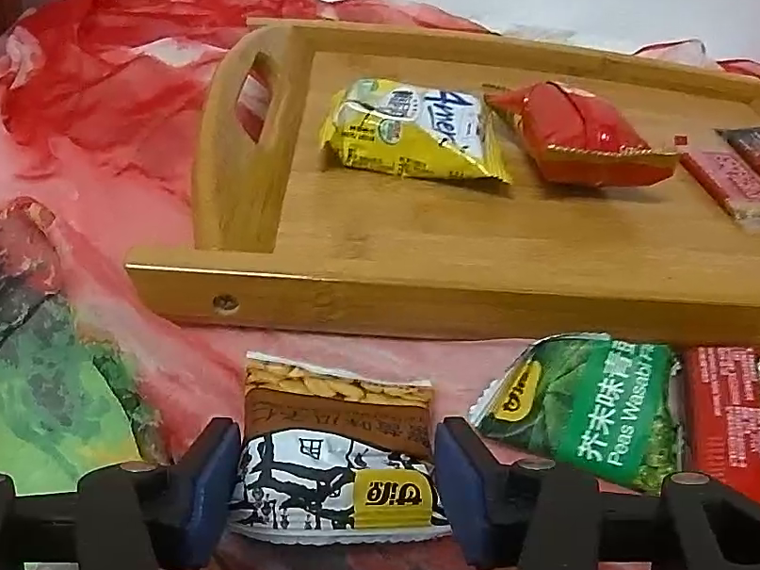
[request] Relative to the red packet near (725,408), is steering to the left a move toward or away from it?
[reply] away from
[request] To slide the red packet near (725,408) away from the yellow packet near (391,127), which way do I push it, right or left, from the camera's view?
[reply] right
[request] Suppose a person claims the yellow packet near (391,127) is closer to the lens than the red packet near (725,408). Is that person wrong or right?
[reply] wrong
